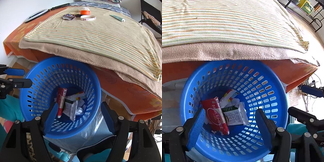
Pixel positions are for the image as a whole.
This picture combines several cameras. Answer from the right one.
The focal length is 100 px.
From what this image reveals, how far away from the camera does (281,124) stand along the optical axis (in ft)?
0.732

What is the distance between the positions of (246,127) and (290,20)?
1.670 ft

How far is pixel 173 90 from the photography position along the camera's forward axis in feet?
1.123

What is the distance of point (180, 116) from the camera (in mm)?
138

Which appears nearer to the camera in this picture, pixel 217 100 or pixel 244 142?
pixel 244 142

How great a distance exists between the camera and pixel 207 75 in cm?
22.9

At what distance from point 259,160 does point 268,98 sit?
38.2cm

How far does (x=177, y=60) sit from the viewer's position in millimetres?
118

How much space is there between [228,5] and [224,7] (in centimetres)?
1.9

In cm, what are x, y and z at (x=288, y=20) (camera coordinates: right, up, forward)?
(21.0, 26.4, 33.9)

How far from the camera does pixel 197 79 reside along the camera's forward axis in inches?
7.47

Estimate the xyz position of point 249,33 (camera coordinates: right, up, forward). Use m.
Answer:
(0.015, 0.097, 0.186)

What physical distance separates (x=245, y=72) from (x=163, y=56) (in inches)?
8.61

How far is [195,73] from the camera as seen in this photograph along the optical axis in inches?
6.82

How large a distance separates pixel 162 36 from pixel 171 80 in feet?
0.543

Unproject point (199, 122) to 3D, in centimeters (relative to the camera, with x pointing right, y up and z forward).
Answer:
(-4.5, -4.4, 8.9)

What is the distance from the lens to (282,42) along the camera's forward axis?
22.8 cm

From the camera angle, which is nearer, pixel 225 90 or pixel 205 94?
pixel 205 94

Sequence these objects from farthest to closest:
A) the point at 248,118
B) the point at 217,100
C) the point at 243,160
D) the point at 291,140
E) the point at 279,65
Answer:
the point at 248,118
the point at 217,100
the point at 279,65
the point at 243,160
the point at 291,140

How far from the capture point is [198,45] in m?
0.134

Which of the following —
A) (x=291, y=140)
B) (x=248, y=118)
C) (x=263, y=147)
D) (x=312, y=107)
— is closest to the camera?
(x=291, y=140)

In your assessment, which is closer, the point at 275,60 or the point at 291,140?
the point at 291,140

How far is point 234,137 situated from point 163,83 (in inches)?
12.02
